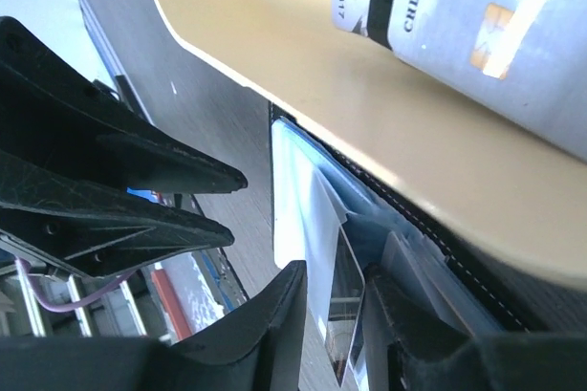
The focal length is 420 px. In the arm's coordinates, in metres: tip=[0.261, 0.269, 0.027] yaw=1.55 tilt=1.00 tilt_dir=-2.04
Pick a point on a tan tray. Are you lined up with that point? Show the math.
Tan tray: pixel (417, 178)
Spot straight below the gripper: (341, 266)
Error right in the image ~ 0.059 m
Error up in the image ~ 0.062 m
Image right, in the arm's axes = (cos(yaw), sin(yaw)) = (cos(1.55), sin(1.55)) = (0.021, 1.000)
Image up, in the arm's axes = (-sin(yaw), cos(yaw)) = (-1.000, 0.021)
Move = error right * image right + error up * image up = 0.059 * (0.021, 1.000) + 0.062 * (-1.000, 0.021) = (-0.061, 0.060) m
Goal = tip + move = (0.261, 0.269) + (-0.061, 0.060) = (0.200, 0.329) m
Length of the move = sqrt((-0.061)**2 + 0.060**2) = 0.086 m
Lined up (within 0.02 m)? 0.086 >= 0.02, so no
